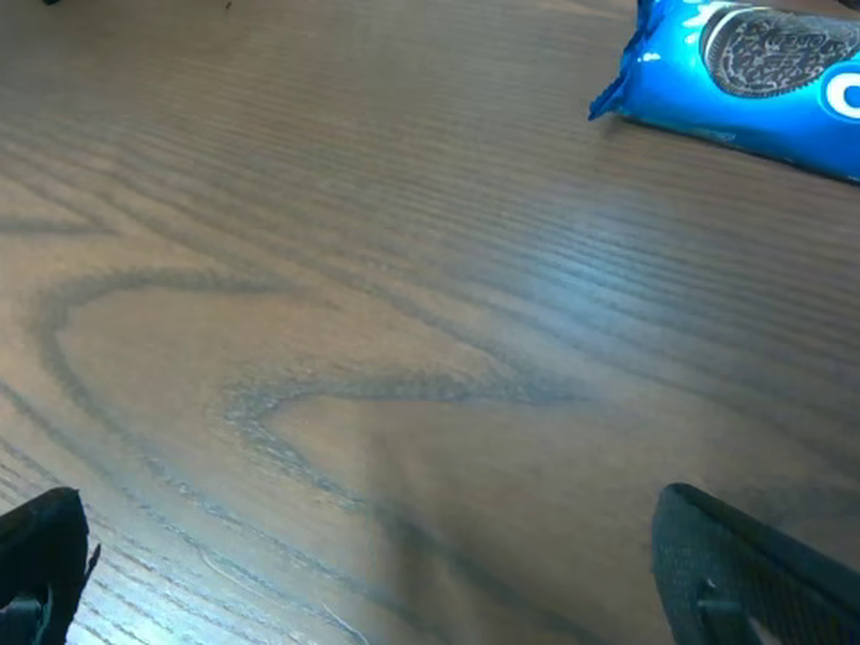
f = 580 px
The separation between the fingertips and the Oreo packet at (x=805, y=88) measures 201 millimetres.
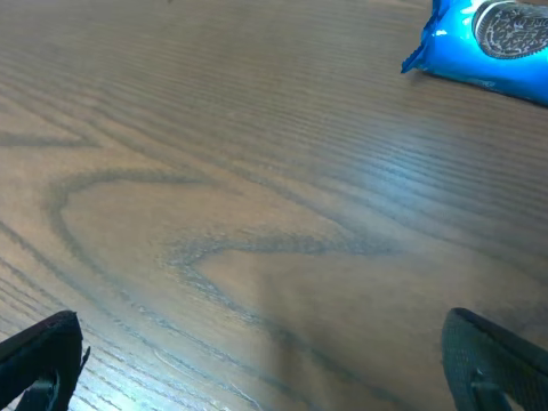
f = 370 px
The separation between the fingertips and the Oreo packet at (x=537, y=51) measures 201 millimetres.
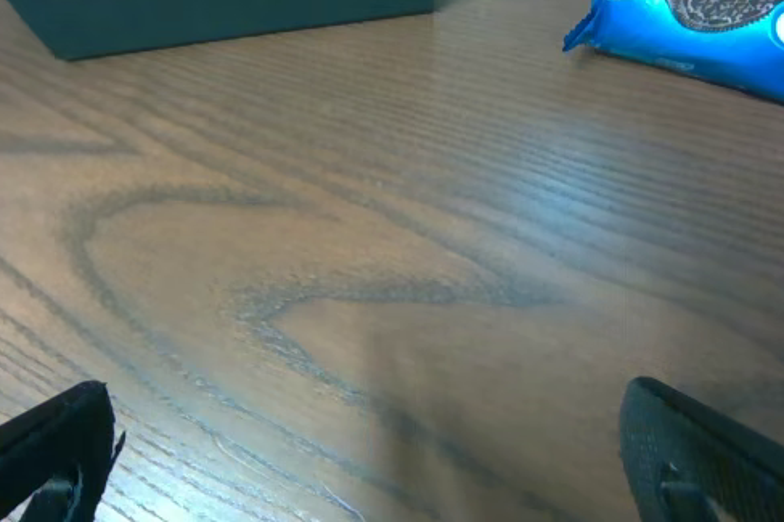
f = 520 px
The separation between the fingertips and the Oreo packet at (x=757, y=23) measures 201 millimetres.
